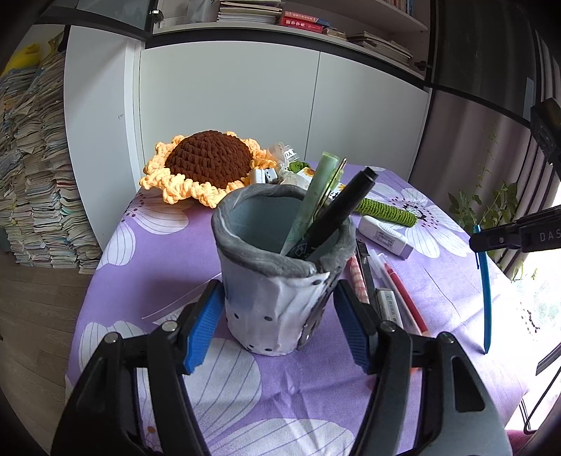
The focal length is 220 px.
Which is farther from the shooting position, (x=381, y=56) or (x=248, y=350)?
(x=381, y=56)

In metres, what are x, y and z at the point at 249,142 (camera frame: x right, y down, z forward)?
(-0.056, -0.147, 0.343)

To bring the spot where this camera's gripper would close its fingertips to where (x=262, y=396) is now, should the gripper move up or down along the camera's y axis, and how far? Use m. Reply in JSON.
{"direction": "down", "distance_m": 0.073}

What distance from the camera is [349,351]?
0.139m

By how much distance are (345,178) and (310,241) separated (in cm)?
35.1

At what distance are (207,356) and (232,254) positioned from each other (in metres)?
0.098

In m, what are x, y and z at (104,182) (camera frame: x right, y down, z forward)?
(-0.529, -0.138, 0.468)

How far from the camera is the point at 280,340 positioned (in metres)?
0.115

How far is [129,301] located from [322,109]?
67.4 centimetres

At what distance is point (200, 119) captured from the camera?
520mm

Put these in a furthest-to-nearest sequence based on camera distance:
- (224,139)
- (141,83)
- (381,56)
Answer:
1. (381,56)
2. (141,83)
3. (224,139)

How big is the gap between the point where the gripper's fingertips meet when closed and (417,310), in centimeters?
14.0

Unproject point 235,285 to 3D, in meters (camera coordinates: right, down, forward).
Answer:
(-0.020, 0.024, 0.091)

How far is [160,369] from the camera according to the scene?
0.049 meters

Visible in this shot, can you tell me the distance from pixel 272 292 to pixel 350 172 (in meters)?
0.431

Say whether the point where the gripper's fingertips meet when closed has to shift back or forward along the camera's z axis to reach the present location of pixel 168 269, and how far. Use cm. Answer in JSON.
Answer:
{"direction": "forward", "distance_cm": 5.4}

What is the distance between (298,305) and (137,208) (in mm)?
273

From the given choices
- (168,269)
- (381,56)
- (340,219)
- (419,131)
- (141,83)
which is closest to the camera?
(340,219)

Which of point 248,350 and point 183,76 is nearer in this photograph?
point 248,350

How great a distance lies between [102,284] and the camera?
150 millimetres

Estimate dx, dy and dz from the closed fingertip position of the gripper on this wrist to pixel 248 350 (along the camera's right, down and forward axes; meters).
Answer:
(-0.023, 0.051, 0.004)

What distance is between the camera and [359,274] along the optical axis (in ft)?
0.655

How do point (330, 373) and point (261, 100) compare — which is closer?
point (330, 373)

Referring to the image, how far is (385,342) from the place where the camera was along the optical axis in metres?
0.066

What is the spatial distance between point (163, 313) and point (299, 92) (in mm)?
634

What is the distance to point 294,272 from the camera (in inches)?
3.01

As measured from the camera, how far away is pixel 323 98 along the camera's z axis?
0.568m
